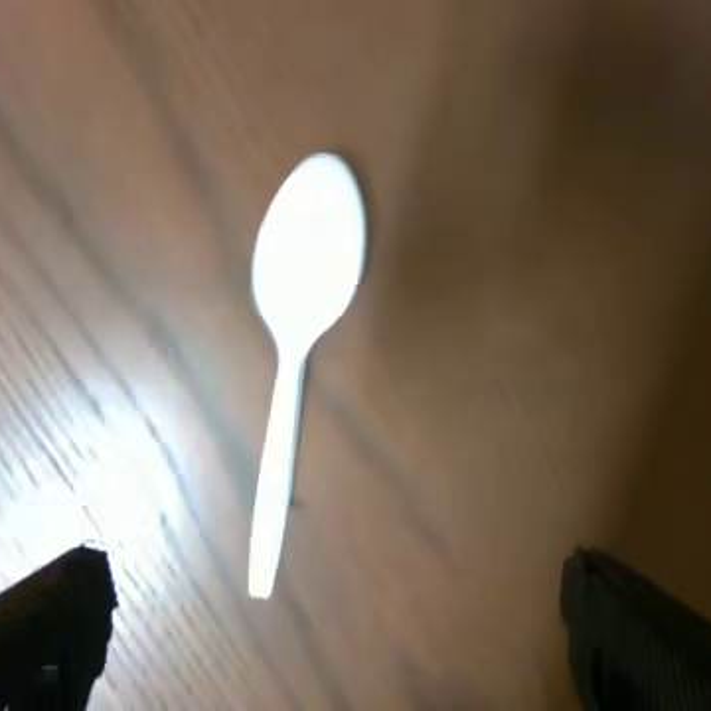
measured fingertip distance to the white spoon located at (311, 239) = 16.4 centimeters
